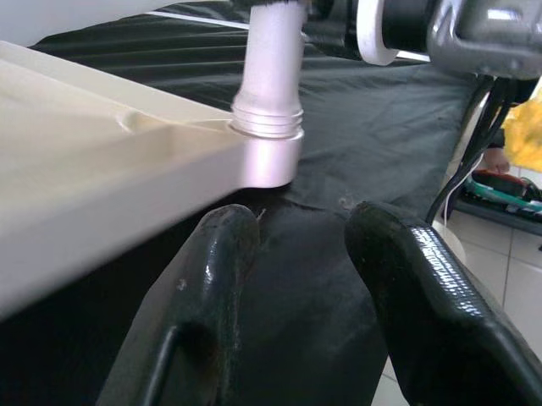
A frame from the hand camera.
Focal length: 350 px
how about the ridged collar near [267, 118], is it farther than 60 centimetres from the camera nope
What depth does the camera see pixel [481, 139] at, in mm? 306 millimetres
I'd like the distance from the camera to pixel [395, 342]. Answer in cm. 7.1 centimetres
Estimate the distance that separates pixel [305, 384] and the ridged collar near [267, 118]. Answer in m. 0.161 metres
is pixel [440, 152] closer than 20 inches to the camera yep
